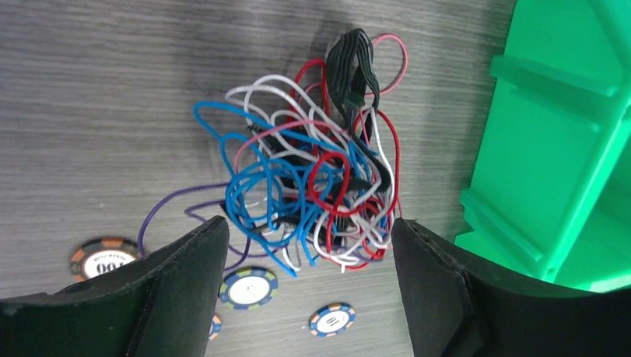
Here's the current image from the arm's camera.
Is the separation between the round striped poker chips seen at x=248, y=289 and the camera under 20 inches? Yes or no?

yes

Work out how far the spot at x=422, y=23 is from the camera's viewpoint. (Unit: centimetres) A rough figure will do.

It's roughly 17 centimetres from the lens.

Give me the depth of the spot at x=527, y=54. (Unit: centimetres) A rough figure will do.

Roughly 17 centimetres.

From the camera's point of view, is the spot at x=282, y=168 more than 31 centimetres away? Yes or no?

no

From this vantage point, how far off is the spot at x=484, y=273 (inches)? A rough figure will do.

The camera is 3 inches from the spot at x=484, y=273.

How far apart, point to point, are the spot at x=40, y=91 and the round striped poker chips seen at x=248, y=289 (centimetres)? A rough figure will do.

Close to 16 centimetres.

